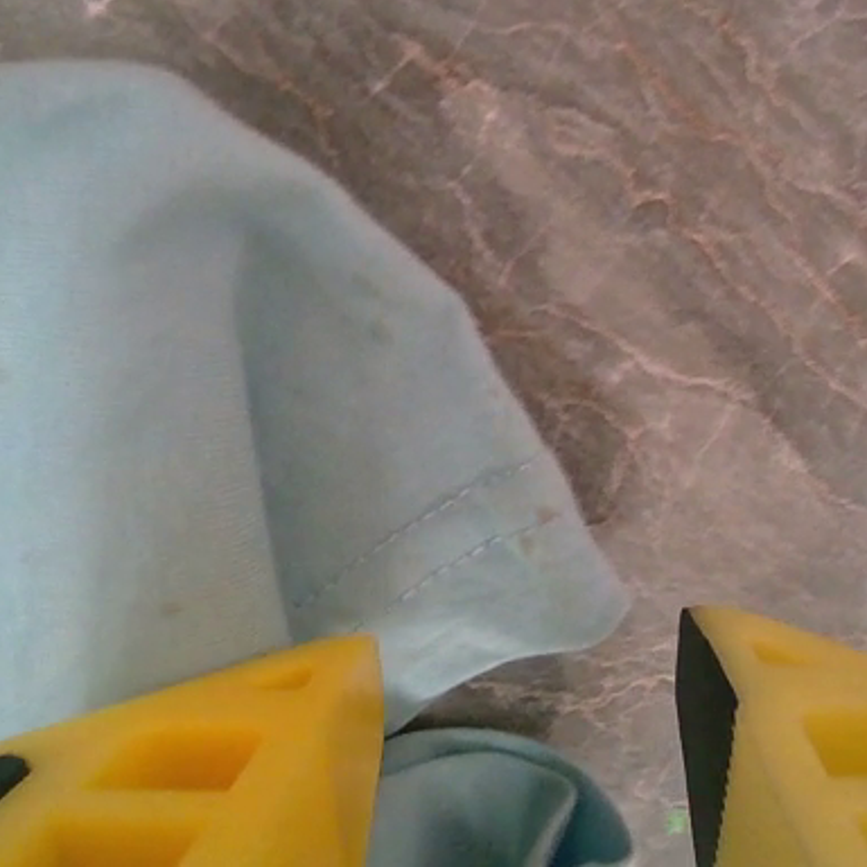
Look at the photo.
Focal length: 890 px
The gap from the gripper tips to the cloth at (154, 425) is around 0.05 meters.
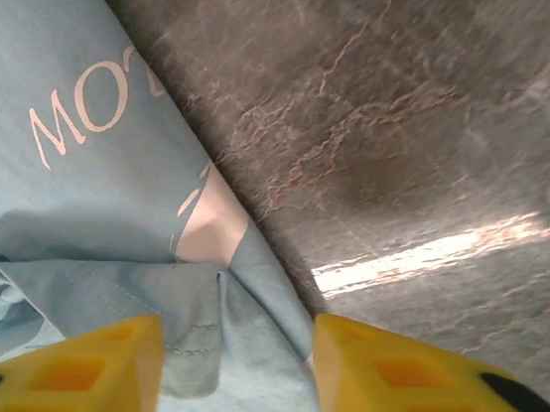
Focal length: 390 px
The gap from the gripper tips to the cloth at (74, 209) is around 0.06 meters.
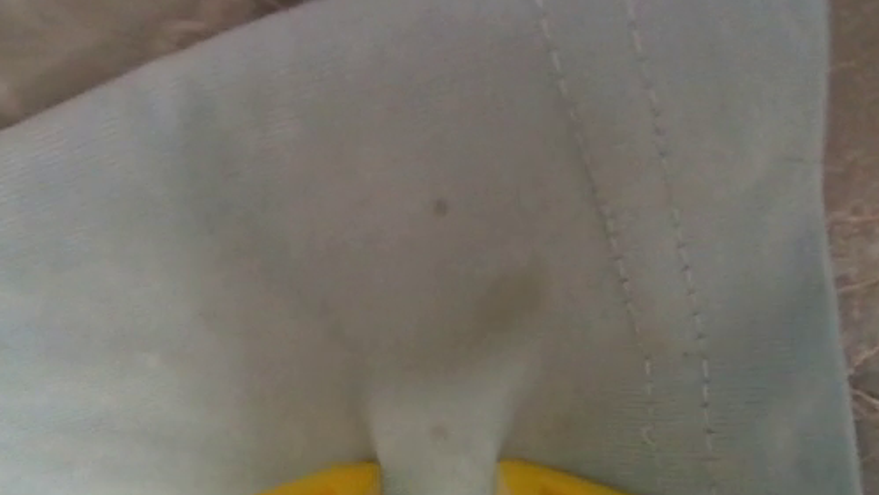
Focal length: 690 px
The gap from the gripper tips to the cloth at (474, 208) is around 0.04 meters.
